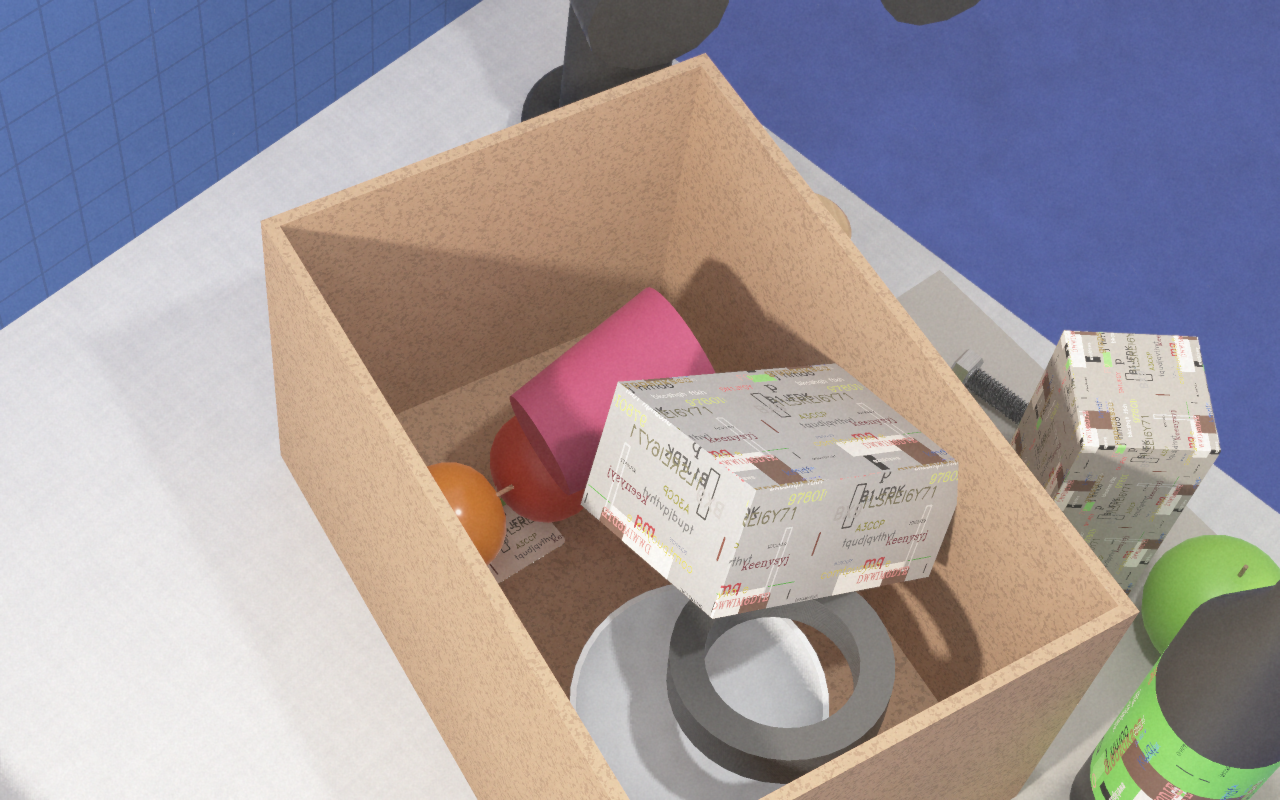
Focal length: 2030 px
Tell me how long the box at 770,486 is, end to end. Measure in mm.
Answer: 186
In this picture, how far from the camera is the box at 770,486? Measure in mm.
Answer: 920
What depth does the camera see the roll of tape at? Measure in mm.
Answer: 953
